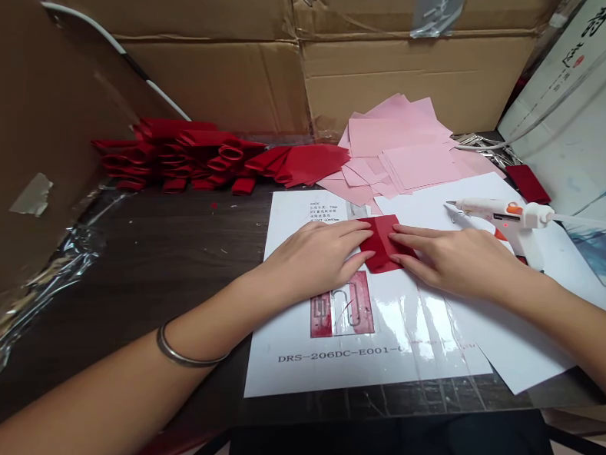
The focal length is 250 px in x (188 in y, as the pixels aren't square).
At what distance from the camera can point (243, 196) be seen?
378 millimetres

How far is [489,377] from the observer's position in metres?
0.189

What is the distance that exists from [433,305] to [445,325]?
0.085 feet

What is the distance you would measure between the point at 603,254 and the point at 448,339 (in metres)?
0.218

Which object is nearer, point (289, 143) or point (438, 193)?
point (438, 193)

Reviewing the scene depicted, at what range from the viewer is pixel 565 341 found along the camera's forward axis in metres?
0.157

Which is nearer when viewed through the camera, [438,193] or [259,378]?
[259,378]

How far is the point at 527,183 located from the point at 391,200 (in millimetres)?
213

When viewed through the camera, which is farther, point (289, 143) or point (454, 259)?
point (289, 143)

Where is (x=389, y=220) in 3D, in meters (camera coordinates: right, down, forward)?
(0.114, -0.013, 0.310)

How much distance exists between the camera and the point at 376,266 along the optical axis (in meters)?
0.270

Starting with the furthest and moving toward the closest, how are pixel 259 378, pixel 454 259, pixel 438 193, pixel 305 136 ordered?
pixel 305 136 > pixel 438 193 > pixel 259 378 > pixel 454 259

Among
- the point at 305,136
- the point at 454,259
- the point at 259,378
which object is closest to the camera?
the point at 454,259

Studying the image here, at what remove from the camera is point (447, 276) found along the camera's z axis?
0.666 feet

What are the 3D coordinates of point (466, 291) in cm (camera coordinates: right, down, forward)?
(14.5, 7.6, 19.5)

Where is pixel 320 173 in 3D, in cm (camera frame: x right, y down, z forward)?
(2.8, -10.6, 36.5)

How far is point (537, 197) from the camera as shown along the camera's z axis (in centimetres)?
28.5

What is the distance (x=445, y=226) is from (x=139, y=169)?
427mm

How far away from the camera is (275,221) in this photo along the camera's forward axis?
33.9 cm

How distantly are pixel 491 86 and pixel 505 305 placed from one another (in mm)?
453

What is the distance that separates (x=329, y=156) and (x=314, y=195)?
84 mm

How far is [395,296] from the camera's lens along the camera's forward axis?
247 mm

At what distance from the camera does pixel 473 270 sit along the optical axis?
7.44 inches
